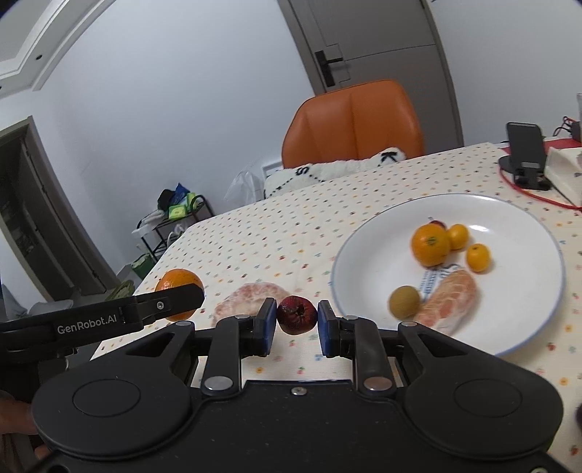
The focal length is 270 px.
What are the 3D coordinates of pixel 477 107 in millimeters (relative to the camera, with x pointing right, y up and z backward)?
(994, 743, -1137)

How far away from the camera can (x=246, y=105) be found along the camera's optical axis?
1592 mm

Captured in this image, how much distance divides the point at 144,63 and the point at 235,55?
0.725 metres

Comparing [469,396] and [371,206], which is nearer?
[469,396]

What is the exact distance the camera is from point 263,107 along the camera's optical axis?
159.3cm

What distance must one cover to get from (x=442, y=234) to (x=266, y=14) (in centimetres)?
175.4

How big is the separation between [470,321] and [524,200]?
0.219 meters

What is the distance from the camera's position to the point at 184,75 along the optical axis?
1.482m

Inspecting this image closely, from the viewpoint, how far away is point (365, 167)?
0.726m

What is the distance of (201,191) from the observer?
6.418 feet

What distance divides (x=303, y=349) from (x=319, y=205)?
28.4 centimetres

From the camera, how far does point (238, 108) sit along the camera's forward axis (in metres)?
1.604

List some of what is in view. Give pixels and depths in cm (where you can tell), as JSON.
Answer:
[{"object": "phone stand", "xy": [526, 153]}, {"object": "white plate", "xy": [367, 233], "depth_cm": 27.9}, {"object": "small dark red fruit", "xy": [297, 315], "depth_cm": 12.7}, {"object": "peeled citrus", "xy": [251, 297], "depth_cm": 28.8}, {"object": "brown-green fruit", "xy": [405, 303], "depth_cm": 19.7}]

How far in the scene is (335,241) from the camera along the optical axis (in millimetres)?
346

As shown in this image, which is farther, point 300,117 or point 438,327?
point 300,117

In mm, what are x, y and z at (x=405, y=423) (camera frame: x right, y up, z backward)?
(21, -37, -43)

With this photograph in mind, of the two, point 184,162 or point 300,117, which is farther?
point 184,162

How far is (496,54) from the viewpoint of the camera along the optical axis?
734 millimetres
